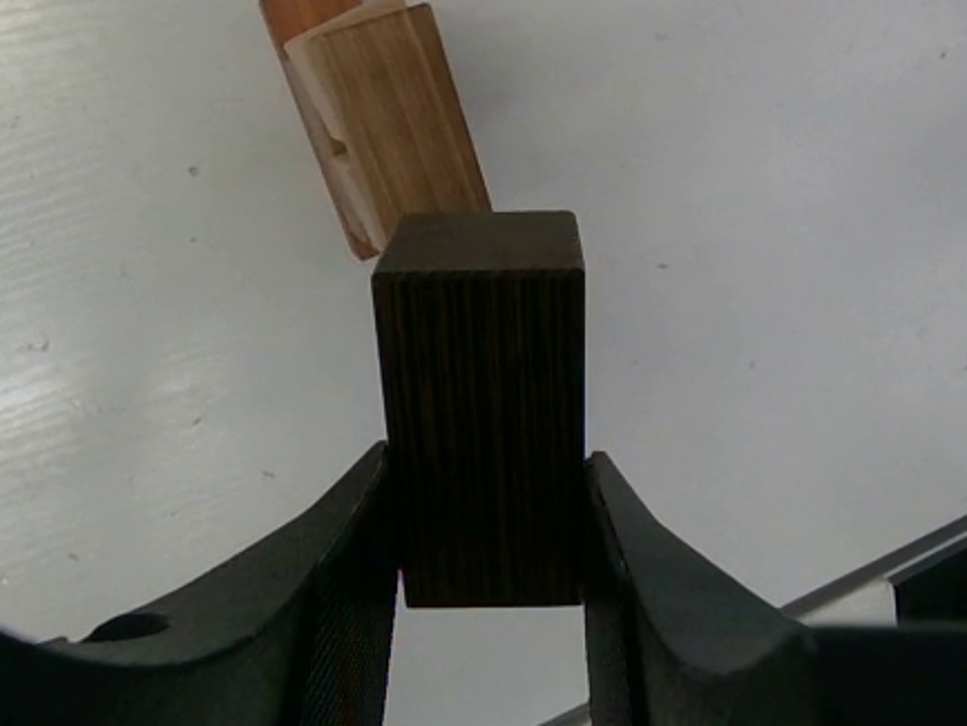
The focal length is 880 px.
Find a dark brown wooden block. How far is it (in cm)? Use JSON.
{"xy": [479, 293], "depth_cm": 12.2}
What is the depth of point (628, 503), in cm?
11.5
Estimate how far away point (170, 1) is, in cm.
27.2
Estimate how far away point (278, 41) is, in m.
0.276
